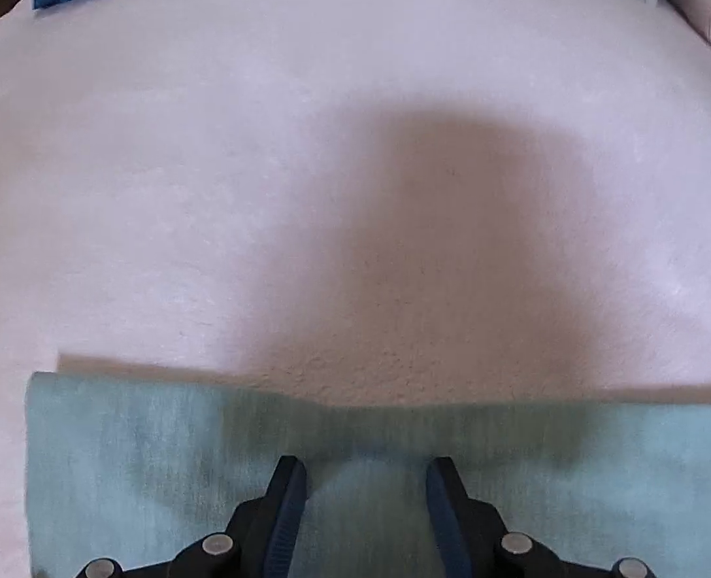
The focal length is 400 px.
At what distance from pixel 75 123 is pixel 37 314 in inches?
6.24

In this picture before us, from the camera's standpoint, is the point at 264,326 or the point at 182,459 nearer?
the point at 182,459

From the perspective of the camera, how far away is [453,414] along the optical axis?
127 mm

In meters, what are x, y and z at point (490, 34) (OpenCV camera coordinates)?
(0.107, -0.216, 0.271)

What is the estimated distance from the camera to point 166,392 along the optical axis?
0.418 feet

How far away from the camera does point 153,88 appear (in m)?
0.235

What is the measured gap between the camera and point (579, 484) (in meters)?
0.113

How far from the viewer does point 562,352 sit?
150mm

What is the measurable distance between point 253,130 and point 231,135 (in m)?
0.012

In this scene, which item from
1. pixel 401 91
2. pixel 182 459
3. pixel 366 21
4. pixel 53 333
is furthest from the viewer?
pixel 366 21

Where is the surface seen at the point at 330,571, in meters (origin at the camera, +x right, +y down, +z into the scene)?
(-0.008, 0.088, 0.104)

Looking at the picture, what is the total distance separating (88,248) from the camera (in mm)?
175

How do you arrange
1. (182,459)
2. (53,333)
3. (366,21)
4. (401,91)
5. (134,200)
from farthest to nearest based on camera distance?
(366,21) → (401,91) → (134,200) → (53,333) → (182,459)

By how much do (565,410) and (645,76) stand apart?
36.9 centimetres

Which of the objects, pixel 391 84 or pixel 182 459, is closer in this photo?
pixel 182 459

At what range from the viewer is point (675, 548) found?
0.319 ft

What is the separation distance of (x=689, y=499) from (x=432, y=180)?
7.40 inches

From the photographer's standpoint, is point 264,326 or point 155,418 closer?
point 155,418

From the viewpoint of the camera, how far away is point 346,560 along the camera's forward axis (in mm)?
105

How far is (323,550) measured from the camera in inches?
4.21

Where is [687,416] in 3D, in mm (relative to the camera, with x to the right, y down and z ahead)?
(143, 46, 122)

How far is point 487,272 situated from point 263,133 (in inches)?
5.39

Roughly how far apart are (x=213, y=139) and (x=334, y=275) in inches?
4.46
